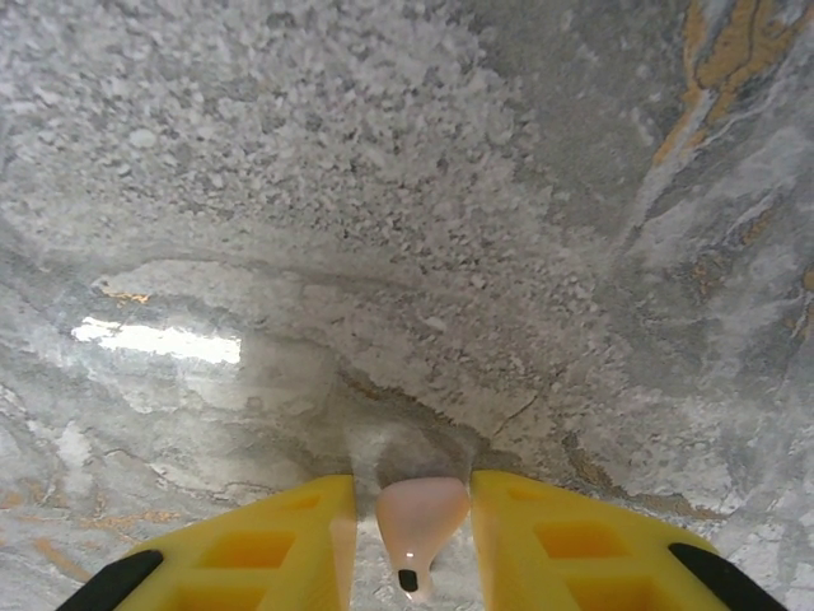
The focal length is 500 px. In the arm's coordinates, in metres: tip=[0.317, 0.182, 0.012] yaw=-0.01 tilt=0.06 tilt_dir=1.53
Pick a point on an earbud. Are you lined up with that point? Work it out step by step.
Earbud: at (420, 512)
Spot straight below the gripper: (414, 493)
Gap right in the image ~ 0.001 m
Gap up in the image ~ 0.003 m
Image right, in the arm's axes = (cos(yaw), sin(yaw)) = (cos(-0.01), sin(-0.01)) = (1.000, -0.010)
Image up, in the arm's axes = (-sin(yaw), cos(yaw)) = (0.010, 1.000)
Move = gap right * image right + gap up * image up = 0.001 * (1.000, -0.010) + 0.003 * (0.010, 1.000) = (0.001, 0.003) m
Target = tip + move = (0.317, 0.182) + (0.001, 0.003) = (0.318, 0.185) m
Distance to move = sqrt(0.001**2 + 0.003**2) = 0.003 m
Lined up (within 0.02 m)? 0.003 < 0.02, so yes
